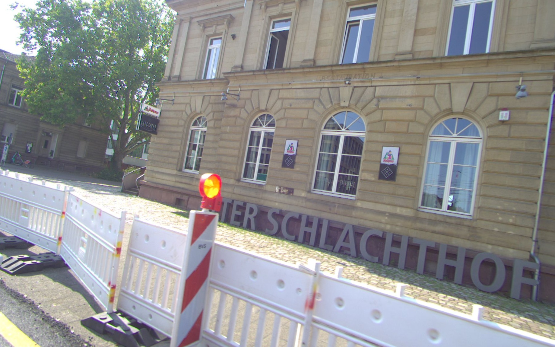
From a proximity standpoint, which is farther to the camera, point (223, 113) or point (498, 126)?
point (223, 113)

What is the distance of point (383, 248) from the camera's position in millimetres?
8617

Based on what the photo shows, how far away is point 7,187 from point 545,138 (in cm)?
1138

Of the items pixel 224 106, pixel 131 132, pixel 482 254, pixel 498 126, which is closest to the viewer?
pixel 482 254

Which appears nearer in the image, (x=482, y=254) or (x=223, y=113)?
(x=482, y=254)

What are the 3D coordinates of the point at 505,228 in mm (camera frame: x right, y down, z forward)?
(5677, 1310, 7272)

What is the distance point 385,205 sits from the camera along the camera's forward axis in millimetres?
8844

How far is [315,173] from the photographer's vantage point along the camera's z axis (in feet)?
34.3

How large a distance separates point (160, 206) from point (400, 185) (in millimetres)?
10047

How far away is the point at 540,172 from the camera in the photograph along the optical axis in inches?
278

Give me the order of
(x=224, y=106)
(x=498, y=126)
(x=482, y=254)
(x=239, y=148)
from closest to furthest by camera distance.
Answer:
1. (x=482, y=254)
2. (x=498, y=126)
3. (x=239, y=148)
4. (x=224, y=106)

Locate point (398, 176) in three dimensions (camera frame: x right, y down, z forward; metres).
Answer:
(3.59, 0.10, 8.73)

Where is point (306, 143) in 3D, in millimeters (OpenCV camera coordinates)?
(1009, -1013, 10436)

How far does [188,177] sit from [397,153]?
9345 mm

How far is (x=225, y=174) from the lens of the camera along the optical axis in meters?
12.1

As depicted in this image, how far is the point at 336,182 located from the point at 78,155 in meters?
39.1

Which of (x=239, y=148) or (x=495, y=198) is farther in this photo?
(x=239, y=148)

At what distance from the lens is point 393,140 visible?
8.94 meters

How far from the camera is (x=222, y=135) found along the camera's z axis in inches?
493

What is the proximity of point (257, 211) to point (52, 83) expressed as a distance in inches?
1107

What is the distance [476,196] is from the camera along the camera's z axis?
25.8 ft

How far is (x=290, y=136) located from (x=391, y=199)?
4.13 metres

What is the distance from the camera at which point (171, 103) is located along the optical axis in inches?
605
